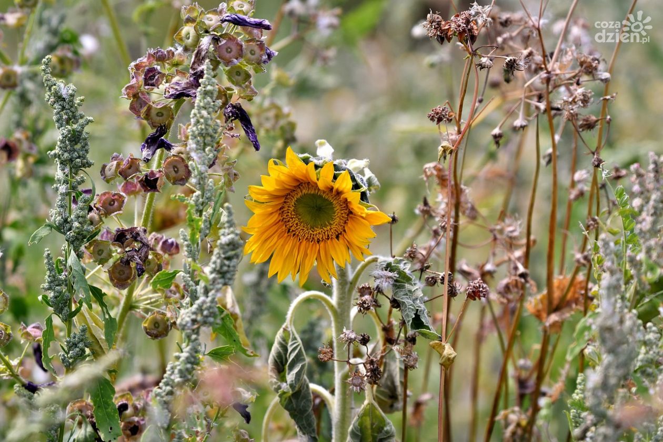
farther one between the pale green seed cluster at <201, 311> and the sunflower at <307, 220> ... the sunflower
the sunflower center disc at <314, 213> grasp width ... 5.3 cm
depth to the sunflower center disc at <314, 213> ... 81.7 cm
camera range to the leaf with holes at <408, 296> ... 75.8 cm
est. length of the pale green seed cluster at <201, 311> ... 15.0 cm
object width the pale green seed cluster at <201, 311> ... 2.2 cm
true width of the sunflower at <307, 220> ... 10.2 cm
